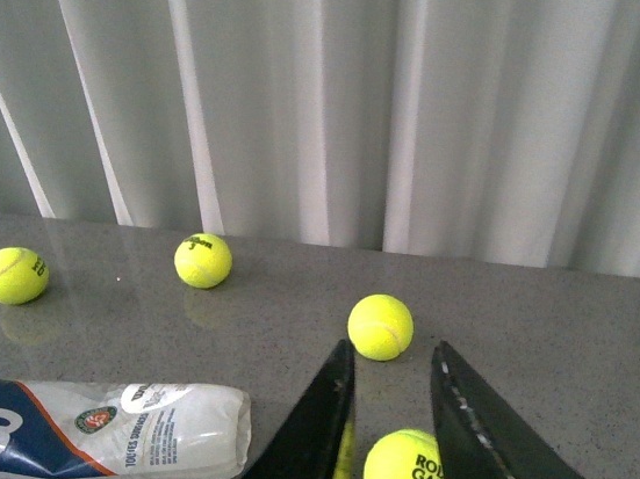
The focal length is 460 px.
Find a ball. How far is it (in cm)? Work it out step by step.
Position in the image: (13, 275)
Edges: (13, 247), (13, 304)
Size in the image = 304 - 247 = 57 px
Physical size ≈ 6.7 cm
Distance = focal length * physical size / size in the image = 460 * 6.7 / 57 = 54.1 cm
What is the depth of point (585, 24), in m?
0.492
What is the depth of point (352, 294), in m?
0.592
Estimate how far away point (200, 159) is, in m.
0.639
